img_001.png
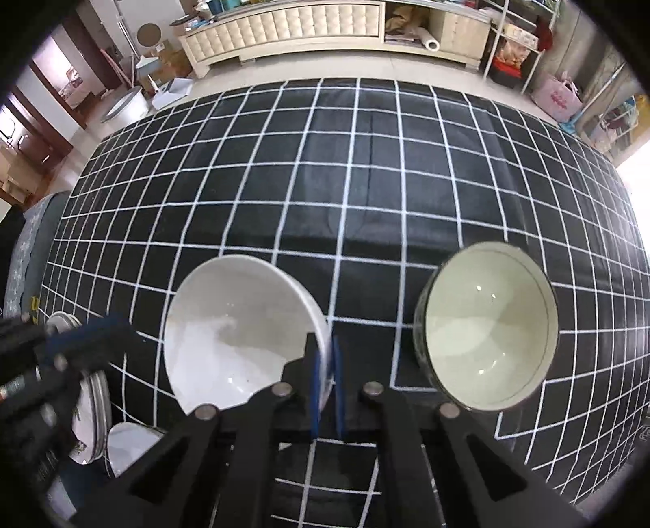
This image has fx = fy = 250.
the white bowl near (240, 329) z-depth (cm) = 15.4
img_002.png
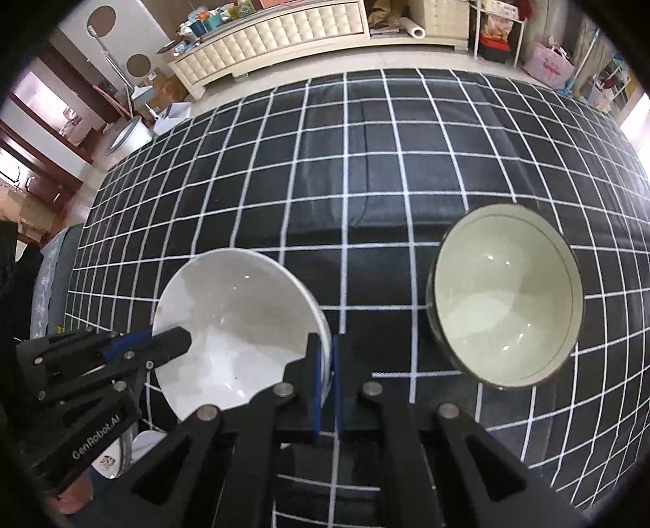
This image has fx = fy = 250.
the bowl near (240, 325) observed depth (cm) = 16.1
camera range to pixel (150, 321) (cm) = 22.7
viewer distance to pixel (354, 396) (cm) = 7.9
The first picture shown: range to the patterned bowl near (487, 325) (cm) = 16.8
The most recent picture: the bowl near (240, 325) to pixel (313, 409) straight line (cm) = 10.4
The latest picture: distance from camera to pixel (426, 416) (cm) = 6.9
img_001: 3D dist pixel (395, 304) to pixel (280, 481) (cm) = 18.0
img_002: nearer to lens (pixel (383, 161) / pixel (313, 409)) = pixel (313, 409)
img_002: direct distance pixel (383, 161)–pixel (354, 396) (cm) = 20.6
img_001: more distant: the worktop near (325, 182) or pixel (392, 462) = worktop near (325, 182)
